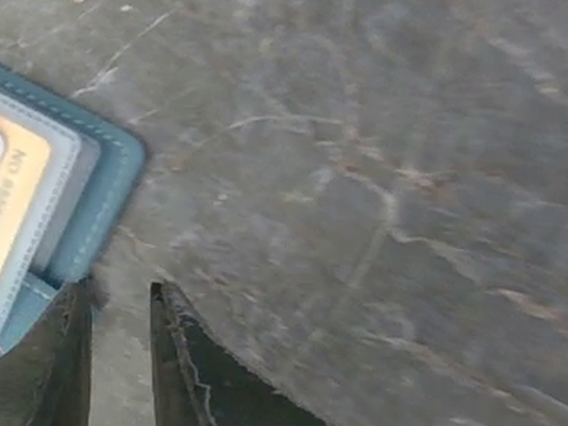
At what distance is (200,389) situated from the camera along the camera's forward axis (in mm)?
91

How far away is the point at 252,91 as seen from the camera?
0.175 metres

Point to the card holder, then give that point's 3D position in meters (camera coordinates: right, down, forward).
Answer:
(110, 159), at (-0.040, -0.012, 0.173)

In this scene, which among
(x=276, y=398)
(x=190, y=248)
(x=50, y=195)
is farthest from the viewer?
(x=190, y=248)

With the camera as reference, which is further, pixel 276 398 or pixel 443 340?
pixel 443 340

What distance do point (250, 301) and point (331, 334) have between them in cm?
2.1

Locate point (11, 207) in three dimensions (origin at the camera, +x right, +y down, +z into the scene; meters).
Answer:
(-0.060, -0.001, 0.161)

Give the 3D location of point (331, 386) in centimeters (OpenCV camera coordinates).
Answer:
(1.1, 4.2, 18.9)

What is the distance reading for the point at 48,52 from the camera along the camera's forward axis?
0.170 metres

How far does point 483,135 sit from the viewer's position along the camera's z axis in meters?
0.181

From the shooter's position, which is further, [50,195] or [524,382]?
[524,382]

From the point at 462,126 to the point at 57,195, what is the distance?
0.298 feet

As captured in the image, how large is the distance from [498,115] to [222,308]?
75mm

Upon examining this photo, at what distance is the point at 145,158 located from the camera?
0.176 meters

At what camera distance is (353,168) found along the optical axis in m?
0.180

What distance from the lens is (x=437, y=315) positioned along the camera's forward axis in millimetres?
188

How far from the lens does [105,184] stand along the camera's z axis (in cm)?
17.4
